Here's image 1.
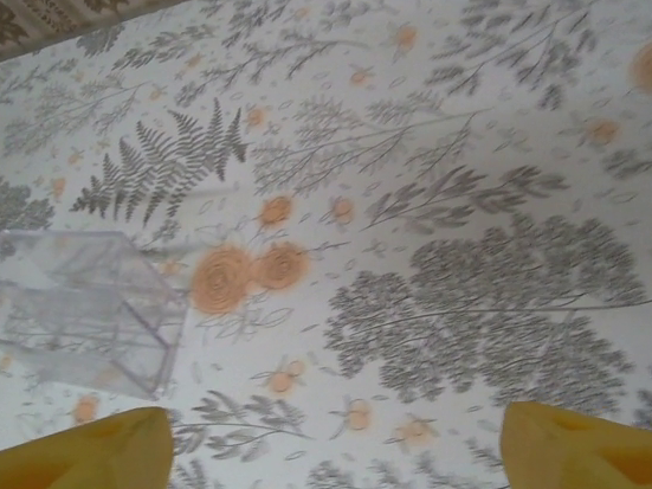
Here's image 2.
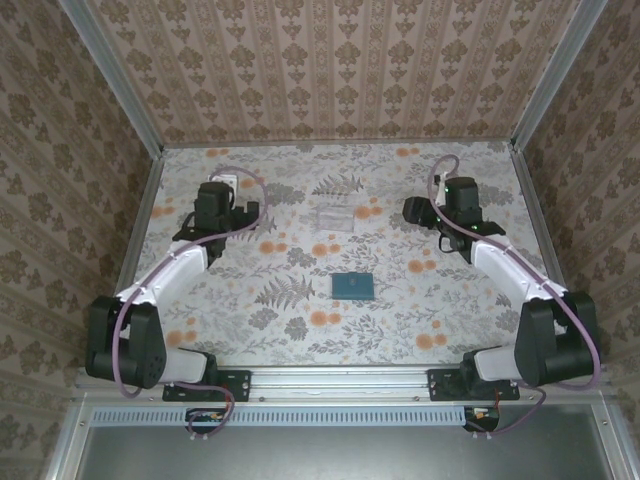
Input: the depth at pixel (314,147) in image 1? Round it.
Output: 31 cm
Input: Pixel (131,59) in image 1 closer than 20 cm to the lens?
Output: nope
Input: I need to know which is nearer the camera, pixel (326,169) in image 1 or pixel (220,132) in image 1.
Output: pixel (326,169) in image 1
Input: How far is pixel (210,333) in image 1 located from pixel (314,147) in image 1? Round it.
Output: 14 cm
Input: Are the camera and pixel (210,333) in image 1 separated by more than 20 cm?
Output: yep
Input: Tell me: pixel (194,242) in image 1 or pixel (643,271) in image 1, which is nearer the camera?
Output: pixel (643,271) in image 1
